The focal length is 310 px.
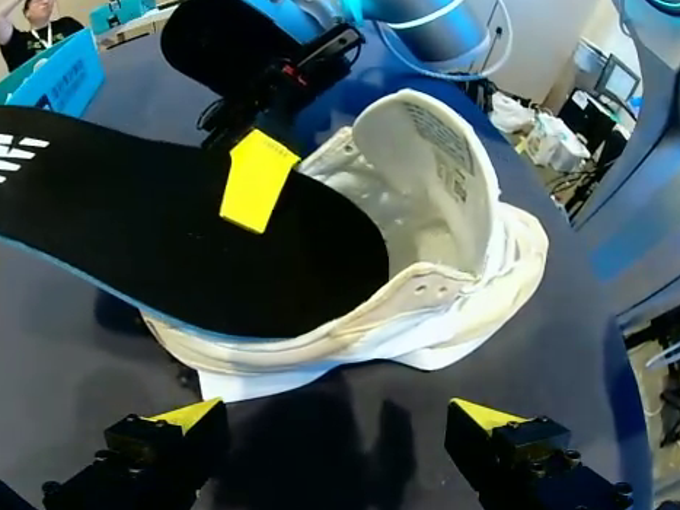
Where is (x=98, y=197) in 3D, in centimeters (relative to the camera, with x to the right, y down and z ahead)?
(-8.2, -2.2, 8.0)

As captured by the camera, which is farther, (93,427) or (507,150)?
(507,150)

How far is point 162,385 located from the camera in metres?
0.174

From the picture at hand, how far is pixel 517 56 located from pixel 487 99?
1.855 feet

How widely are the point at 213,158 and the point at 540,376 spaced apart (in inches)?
11.04

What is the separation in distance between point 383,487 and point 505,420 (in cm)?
12.9

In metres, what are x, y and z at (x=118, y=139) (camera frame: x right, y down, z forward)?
(-0.085, -0.047, 0.091)

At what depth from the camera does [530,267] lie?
0.618ft

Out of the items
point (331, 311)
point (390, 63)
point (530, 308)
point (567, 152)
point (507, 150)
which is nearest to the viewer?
point (331, 311)

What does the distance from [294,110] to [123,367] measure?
0.693ft

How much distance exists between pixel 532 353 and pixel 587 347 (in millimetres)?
85

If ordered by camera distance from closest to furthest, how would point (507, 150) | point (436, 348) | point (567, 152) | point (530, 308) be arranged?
point (436, 348), point (530, 308), point (507, 150), point (567, 152)

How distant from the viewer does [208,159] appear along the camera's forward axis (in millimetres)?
118

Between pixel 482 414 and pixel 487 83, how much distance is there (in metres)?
2.466

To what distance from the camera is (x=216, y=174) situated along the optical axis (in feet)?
0.392

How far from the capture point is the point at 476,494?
0.154 m

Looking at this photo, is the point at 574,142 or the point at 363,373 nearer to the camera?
the point at 363,373

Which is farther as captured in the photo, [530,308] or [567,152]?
[567,152]

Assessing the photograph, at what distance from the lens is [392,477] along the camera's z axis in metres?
0.161

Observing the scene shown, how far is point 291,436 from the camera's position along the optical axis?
6.68 inches

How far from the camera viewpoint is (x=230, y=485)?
0.478 feet

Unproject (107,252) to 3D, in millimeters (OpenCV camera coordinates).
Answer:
(-74, -3, 78)

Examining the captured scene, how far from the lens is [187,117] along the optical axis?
333 mm
